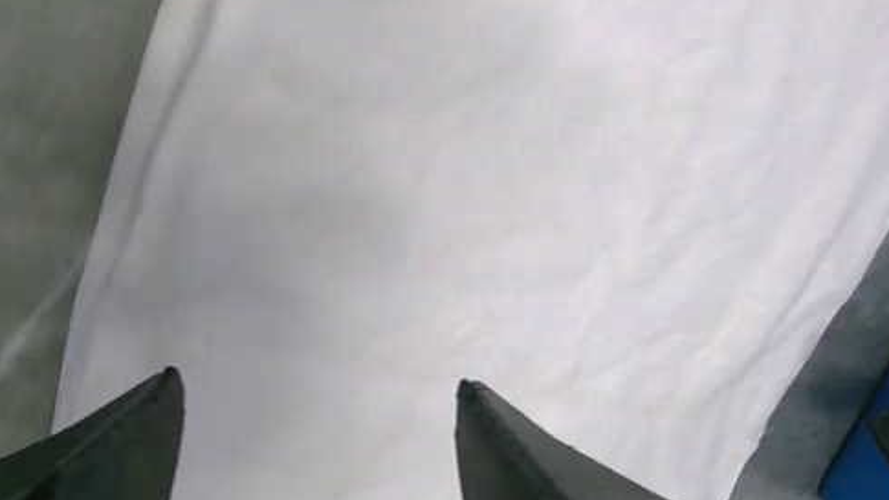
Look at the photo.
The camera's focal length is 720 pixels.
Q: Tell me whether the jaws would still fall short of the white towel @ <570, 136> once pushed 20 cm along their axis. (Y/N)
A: N
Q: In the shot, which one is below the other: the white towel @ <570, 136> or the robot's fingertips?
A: the robot's fingertips
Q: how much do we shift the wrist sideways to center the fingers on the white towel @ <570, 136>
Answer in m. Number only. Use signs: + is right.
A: 0.090
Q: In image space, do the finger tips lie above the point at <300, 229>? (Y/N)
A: N
